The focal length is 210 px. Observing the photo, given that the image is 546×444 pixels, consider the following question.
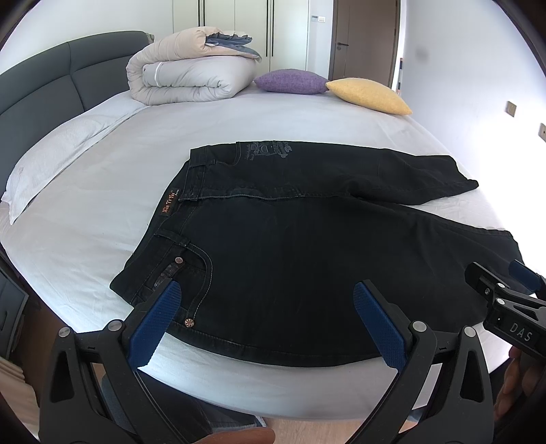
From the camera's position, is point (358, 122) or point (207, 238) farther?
point (358, 122)

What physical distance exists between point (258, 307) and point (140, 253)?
0.192m

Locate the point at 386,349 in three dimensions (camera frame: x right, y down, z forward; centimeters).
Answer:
(5.2, 5.5, 6.9)

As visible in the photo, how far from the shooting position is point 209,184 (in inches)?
15.19

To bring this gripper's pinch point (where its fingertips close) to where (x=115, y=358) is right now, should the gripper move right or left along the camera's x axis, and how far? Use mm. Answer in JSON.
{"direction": "left", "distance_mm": 52}

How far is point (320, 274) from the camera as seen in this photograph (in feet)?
0.905

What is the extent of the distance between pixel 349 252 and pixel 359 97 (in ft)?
3.025

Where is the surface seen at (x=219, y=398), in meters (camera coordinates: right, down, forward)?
(-0.051, 0.187, 0.161)

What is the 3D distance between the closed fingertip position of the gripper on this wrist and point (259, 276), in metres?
0.150

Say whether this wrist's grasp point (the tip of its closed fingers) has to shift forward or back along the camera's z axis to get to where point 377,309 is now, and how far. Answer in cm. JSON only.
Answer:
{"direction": "back", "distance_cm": 4.8}

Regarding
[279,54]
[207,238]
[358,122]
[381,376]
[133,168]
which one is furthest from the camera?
[279,54]

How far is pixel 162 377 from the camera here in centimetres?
16.8

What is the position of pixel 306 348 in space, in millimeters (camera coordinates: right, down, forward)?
(44, 143, 206)

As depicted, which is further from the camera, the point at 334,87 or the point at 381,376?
the point at 334,87

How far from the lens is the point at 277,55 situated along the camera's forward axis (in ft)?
7.480

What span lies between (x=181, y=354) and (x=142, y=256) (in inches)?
5.99

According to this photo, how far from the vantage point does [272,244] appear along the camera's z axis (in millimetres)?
313

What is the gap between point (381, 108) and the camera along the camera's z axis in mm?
834

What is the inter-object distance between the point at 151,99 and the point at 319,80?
38.10 inches

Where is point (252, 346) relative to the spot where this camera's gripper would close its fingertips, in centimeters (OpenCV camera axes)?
(-1.7, 10.5, 7.7)

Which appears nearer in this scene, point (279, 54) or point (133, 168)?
point (133, 168)

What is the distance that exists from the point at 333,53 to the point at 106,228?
3.362 meters

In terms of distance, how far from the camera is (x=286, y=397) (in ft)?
0.539

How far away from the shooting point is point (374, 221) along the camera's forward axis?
32.1cm

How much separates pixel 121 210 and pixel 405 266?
52.9 cm

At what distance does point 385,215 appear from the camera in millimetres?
322

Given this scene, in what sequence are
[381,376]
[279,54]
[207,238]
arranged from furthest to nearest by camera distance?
[279,54] > [207,238] > [381,376]
